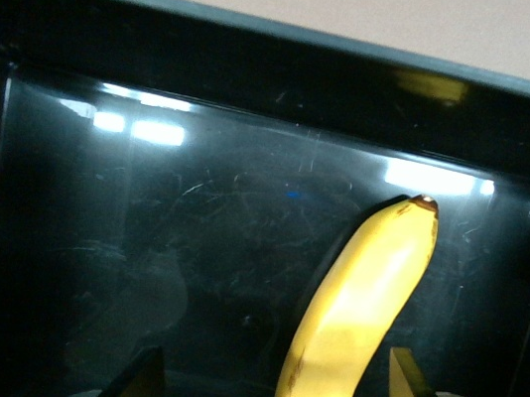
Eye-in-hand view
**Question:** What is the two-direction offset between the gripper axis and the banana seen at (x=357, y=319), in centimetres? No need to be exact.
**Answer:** Shift 4 cm to the right and 2 cm up.

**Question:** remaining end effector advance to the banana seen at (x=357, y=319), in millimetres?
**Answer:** That'd be 6 mm.

